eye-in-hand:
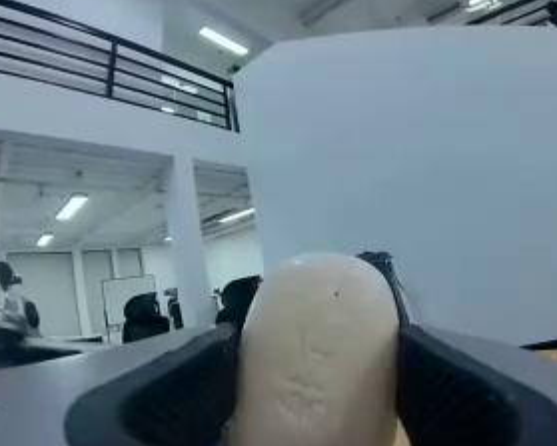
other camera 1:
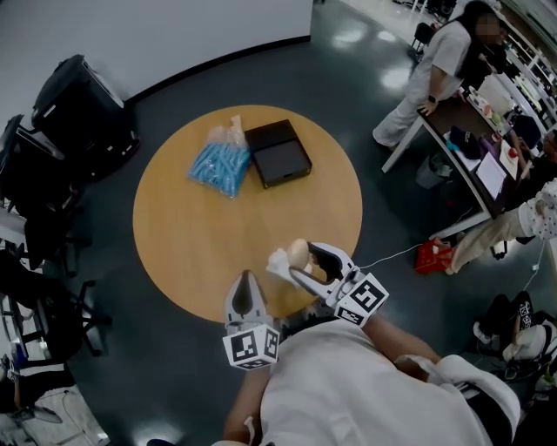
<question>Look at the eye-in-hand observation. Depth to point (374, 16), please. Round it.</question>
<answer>Estimated at 4.5 metres.</answer>
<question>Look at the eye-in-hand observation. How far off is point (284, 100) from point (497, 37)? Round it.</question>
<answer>~2.0 metres</answer>
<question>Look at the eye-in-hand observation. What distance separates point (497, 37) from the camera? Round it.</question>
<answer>The camera is 1.6 metres from point (497, 37).</answer>
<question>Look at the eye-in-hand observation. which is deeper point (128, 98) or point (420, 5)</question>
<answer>Point (420, 5).</answer>
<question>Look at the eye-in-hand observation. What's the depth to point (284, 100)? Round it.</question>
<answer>2.8 metres.</answer>
